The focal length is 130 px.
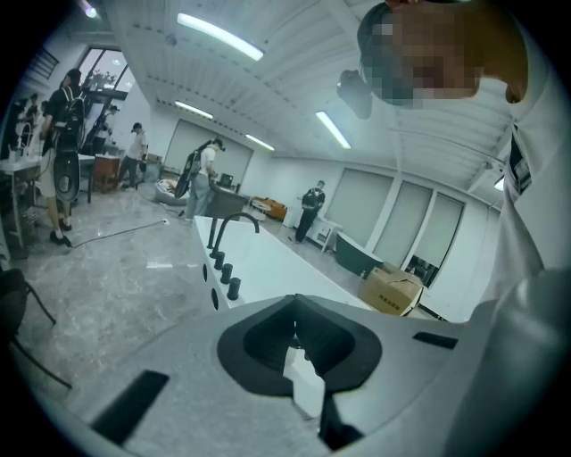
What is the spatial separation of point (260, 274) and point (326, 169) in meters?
4.103

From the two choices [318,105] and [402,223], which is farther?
[402,223]

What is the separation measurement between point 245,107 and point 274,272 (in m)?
4.061

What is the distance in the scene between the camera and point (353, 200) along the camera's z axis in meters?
3.632

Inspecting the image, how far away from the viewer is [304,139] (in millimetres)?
3727

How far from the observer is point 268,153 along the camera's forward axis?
17.494 ft

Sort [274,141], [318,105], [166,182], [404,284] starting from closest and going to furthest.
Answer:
[404,284], [318,105], [166,182], [274,141]

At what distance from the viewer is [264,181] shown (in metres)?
5.849

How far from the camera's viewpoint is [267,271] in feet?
4.213

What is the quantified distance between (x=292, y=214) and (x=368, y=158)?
114.67 inches

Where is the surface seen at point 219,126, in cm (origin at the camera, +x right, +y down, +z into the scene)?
(-276.1, -403.8, 420.3)

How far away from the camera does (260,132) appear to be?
4122mm

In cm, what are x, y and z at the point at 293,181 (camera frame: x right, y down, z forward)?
(14.6, -186.0, 513.7)

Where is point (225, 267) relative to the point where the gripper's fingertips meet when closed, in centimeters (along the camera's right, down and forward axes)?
(-27.8, 10.9, 41.7)

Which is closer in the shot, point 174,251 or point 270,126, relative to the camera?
point 174,251

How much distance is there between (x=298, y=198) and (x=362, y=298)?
3565 millimetres

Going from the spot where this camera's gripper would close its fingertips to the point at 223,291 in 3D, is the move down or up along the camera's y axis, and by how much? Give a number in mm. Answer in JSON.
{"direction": "down", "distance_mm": 204}

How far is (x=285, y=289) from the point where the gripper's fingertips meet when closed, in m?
1.116

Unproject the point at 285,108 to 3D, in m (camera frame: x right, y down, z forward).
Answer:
(-0.071, -2.476, 2.232)

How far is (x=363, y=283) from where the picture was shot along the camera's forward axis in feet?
8.073

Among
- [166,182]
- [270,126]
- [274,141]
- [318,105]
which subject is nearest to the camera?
[318,105]

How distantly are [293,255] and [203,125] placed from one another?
6.015 meters

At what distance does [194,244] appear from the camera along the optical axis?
960 millimetres

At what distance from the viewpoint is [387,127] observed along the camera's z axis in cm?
174.8

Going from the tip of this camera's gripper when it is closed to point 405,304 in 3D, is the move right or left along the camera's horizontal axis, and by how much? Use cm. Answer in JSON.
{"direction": "right", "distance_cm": 159.8}

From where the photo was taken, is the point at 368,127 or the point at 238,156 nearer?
the point at 368,127

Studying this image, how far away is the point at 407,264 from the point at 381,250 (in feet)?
2.380
